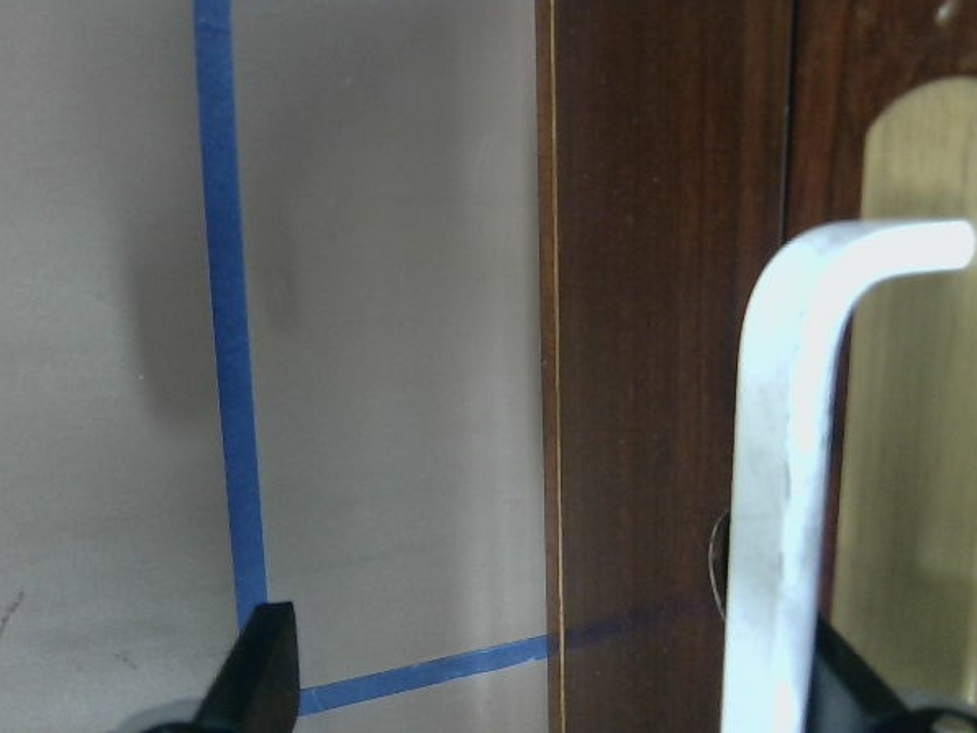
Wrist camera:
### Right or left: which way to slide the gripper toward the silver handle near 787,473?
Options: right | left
right

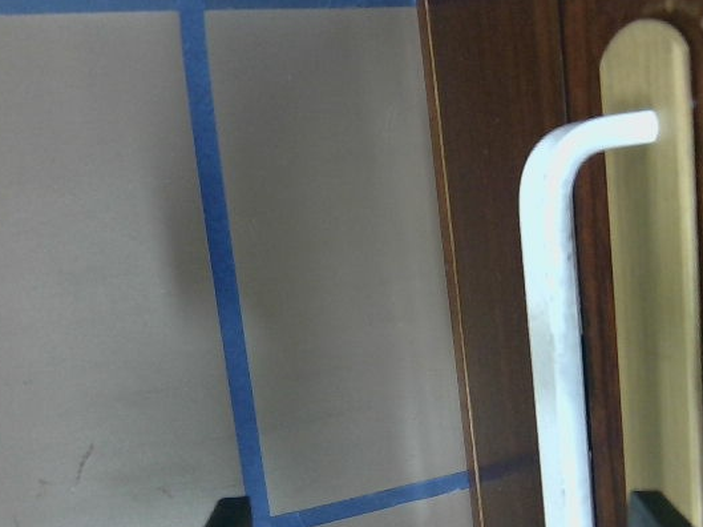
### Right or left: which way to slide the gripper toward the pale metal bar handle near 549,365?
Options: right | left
right

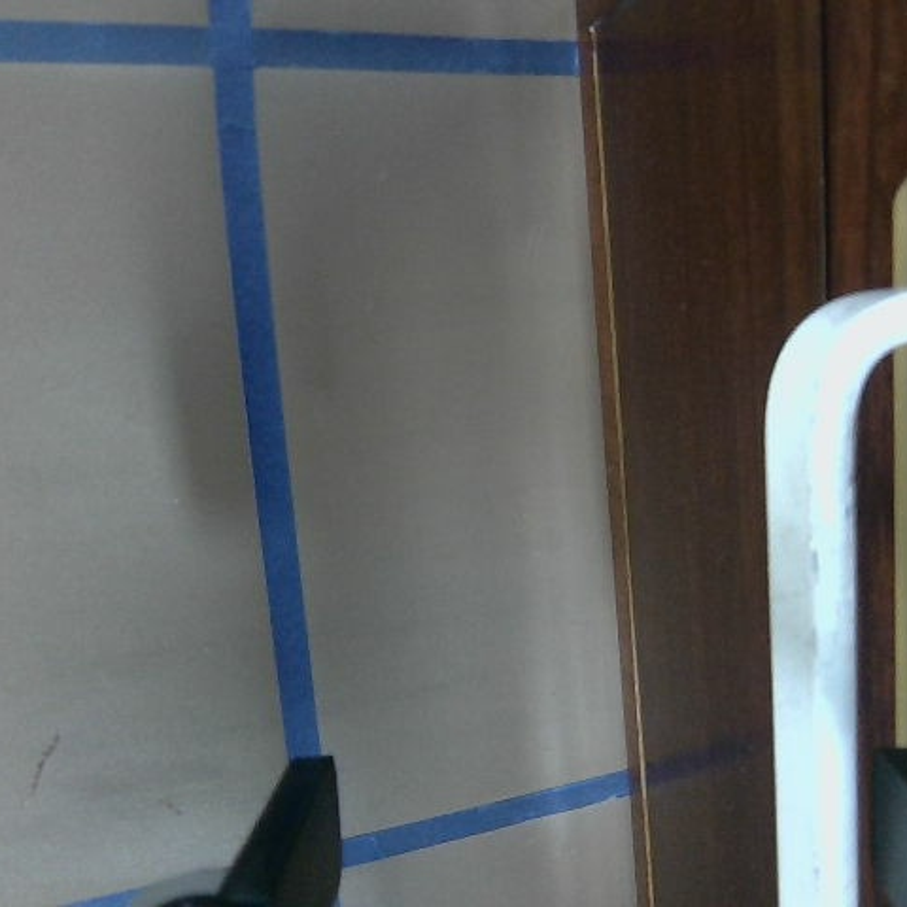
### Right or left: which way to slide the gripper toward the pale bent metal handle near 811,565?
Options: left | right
right

